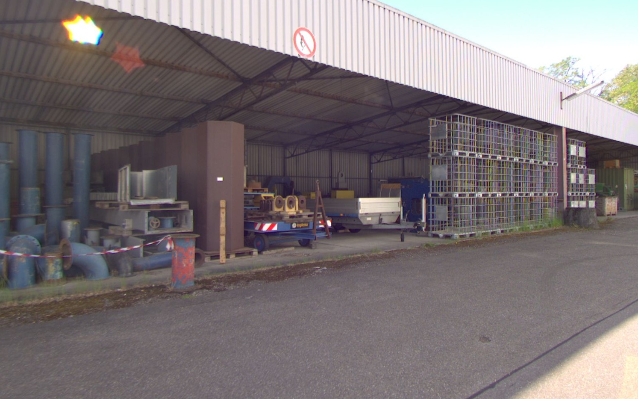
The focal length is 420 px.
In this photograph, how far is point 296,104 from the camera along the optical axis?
58.4 ft

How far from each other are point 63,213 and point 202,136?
3.08m

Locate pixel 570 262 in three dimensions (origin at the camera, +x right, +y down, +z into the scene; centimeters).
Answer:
(498, 119, 842)

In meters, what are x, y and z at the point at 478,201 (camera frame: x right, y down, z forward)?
(5.44, 0.05, 14.44)

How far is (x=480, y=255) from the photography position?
9.13 m

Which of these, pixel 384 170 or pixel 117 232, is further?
pixel 384 170

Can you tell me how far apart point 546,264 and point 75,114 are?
1725 cm

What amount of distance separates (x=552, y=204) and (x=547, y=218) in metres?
1.32

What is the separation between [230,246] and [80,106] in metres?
11.2

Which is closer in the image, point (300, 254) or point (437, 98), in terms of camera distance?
point (300, 254)

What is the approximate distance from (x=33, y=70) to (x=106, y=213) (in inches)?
237

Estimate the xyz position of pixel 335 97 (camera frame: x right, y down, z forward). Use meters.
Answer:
(0.67, -3.89, 16.64)

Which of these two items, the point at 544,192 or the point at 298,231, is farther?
the point at 544,192

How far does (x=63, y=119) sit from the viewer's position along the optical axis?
17.7 m

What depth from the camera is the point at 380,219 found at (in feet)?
39.8

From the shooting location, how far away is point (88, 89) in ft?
46.8

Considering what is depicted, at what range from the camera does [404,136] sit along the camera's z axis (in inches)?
1038

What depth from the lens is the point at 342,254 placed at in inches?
348

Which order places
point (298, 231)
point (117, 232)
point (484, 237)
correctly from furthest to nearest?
point (484, 237), point (298, 231), point (117, 232)

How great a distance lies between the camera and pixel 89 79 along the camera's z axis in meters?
13.4

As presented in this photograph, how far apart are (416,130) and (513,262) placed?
16977 mm

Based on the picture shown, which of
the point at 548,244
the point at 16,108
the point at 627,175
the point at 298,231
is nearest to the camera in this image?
the point at 298,231

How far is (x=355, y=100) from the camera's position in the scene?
17399 mm
